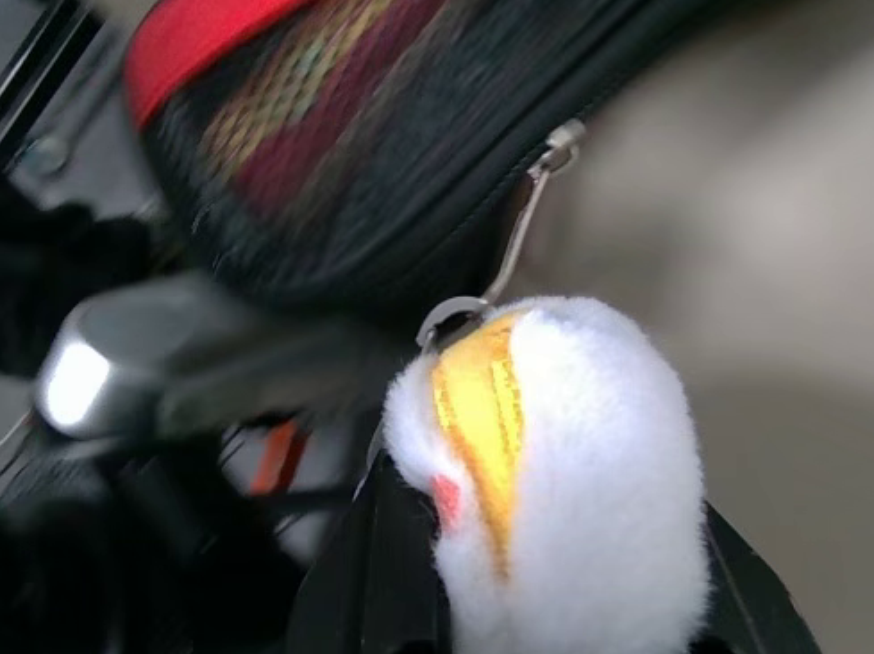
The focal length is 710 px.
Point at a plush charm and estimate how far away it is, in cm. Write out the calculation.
Location: (544, 431)
Edges: (438, 571), (701, 527)
Apparent size = √((701 − 438)² + (571 − 527)²) = 267 px
Physical size ≈ 2.5 cm
Depth = focal length × physical size ÷ apparent size = 710 × 2.5 ÷ 267 = 6.6 cm
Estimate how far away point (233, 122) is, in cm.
15.0
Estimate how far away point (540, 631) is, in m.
0.061
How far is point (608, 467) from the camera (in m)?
0.063
